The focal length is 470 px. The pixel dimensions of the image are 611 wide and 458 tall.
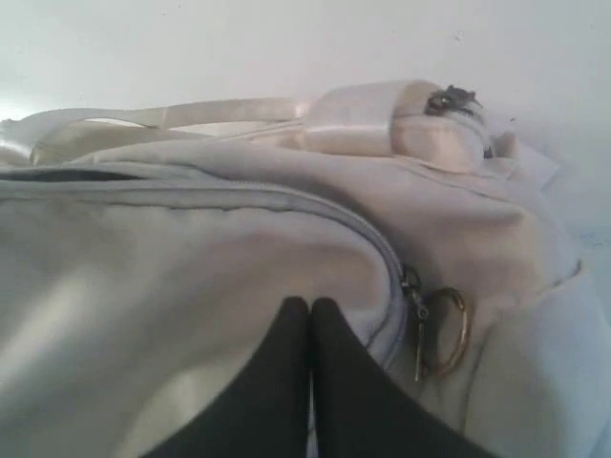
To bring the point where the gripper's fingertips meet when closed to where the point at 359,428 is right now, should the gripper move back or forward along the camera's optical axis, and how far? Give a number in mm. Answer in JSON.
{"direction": "back", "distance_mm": 55}

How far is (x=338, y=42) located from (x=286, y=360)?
33.9 cm

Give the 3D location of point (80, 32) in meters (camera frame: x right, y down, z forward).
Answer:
(-0.272, -0.215, 0.578)

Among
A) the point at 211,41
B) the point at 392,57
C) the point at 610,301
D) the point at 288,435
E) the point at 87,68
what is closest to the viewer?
the point at 288,435

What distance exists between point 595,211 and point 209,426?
26.4 cm

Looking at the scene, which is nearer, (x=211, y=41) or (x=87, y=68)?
(x=211, y=41)

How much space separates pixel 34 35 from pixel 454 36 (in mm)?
564

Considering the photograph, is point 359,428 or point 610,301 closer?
point 359,428

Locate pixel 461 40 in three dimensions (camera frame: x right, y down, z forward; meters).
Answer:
(0.109, -0.118, 0.329)

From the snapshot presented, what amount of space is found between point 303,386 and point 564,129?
263 mm

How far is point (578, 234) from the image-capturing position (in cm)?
26.3

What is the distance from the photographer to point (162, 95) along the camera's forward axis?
47.1 cm

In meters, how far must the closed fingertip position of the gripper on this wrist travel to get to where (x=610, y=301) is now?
0.203

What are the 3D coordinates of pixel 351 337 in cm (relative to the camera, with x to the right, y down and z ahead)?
(1.0, 2.6, 9.5)

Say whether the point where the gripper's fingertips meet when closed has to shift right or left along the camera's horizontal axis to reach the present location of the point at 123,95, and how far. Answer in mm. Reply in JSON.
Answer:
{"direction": "left", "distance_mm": 193}

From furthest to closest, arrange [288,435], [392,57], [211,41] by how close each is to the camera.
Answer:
1. [211,41]
2. [392,57]
3. [288,435]

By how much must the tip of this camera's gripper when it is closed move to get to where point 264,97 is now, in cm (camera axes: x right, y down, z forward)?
(-3.6, -13.0, 28.3)

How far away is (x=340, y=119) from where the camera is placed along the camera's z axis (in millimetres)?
192

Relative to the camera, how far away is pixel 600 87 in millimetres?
279

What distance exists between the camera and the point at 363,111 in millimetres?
189

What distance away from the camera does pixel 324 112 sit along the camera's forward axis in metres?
0.201

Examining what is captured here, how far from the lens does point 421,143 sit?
0.584 ft

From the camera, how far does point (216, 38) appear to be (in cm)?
45.6

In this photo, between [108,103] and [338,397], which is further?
[108,103]

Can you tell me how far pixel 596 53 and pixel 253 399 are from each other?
0.305 m

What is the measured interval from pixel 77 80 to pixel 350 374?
573mm

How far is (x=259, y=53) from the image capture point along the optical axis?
42.2 cm
